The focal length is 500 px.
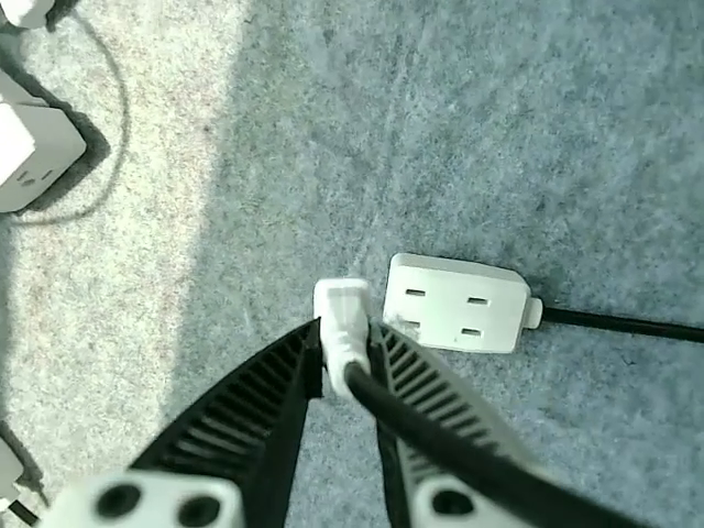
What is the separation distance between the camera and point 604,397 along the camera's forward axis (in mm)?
199

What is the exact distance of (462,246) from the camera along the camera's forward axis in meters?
0.19

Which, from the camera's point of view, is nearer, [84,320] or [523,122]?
[523,122]

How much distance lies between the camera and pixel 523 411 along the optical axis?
20.6cm

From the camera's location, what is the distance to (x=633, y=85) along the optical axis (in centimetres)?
16.8

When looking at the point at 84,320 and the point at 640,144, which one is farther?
the point at 84,320

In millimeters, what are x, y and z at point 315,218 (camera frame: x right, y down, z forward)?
(-14, -19, 197)

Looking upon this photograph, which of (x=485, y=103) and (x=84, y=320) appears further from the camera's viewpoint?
(x=84, y=320)

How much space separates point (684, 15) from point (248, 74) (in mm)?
150

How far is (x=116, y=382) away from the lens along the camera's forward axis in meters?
0.23

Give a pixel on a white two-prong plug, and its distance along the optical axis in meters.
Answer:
(339, 314), 0.132 meters

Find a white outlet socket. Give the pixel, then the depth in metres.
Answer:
(457, 303), 0.177 metres

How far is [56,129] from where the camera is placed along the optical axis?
19.2 cm

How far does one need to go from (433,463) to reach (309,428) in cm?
15.2

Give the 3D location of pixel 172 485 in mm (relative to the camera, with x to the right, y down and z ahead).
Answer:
(-27, 33, 75)

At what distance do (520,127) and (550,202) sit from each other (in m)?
0.03

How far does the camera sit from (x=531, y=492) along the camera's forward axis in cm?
6.9

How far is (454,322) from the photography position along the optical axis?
0.585ft
